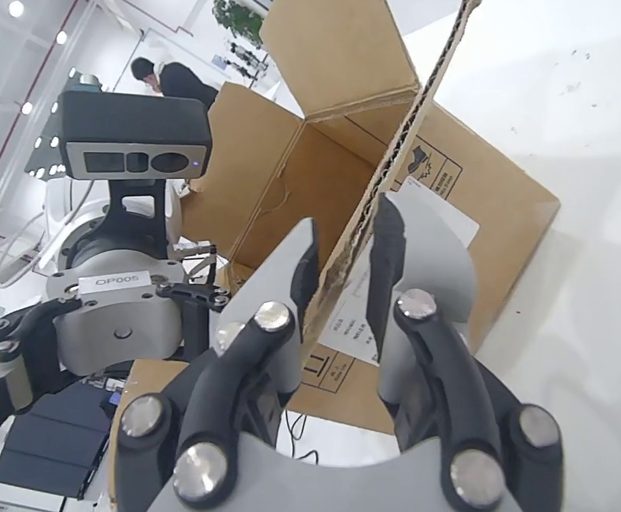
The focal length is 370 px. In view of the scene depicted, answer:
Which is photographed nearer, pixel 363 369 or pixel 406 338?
pixel 406 338

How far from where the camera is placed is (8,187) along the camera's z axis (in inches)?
282.65

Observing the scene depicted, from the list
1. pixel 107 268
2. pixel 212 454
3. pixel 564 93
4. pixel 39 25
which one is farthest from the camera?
pixel 39 25

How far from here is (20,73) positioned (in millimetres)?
6567

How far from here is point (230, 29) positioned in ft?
20.813

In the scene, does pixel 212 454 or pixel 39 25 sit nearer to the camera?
pixel 212 454

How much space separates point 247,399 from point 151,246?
212 millimetres

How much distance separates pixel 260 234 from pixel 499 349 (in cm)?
28.4

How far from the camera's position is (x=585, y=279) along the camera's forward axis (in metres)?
0.236

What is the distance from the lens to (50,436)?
4.787 meters

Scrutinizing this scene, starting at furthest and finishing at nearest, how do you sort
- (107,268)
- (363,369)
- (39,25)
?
(39,25) > (363,369) > (107,268)

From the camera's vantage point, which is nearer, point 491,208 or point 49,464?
point 491,208

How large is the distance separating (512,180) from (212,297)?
21.1 cm

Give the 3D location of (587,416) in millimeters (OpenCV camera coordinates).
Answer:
(166, 99, 207)

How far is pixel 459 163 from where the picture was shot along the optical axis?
0.226 metres

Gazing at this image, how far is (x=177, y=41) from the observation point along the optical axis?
6.708m

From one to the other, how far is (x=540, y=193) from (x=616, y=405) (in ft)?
0.483

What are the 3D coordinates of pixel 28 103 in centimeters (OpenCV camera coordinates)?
(-527.8, -281.9, 686.8)

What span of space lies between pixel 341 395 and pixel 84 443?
233.48 inches

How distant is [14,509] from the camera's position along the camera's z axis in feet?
16.654

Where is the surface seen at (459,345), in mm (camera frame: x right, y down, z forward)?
(31, 20, 77)

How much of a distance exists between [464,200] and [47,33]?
9096 mm

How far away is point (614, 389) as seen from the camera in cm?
19.9
